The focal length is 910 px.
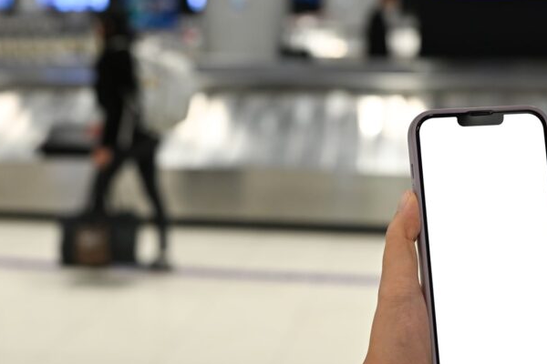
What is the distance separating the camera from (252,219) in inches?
310

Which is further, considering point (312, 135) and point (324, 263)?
point (312, 135)

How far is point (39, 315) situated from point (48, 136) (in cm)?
322

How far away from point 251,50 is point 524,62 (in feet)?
11.8

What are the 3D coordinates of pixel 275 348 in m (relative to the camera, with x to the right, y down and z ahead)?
(0.01, 0.88, 4.83)

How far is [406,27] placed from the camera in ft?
117

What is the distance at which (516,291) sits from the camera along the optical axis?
136 centimetres

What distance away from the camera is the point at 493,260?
1.37 meters

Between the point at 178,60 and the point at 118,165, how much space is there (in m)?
0.87

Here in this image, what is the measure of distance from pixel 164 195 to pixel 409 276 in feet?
22.1

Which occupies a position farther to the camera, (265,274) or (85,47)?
(85,47)

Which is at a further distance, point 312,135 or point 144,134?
point 312,135

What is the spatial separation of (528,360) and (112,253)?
16.8 ft

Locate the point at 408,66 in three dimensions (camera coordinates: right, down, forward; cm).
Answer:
(131, -111, 887)

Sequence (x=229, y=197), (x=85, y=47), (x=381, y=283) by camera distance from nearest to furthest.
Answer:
(x=381, y=283) → (x=229, y=197) → (x=85, y=47)

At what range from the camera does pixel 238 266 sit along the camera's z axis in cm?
665

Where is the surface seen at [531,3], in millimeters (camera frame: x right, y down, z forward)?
(2521, -1748, 8998)

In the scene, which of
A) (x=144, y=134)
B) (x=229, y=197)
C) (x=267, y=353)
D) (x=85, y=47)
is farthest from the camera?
(x=85, y=47)

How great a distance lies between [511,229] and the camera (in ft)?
4.56

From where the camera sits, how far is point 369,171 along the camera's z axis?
7644mm

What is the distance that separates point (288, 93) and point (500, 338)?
771 cm

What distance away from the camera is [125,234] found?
625 cm

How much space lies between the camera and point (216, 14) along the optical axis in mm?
11231
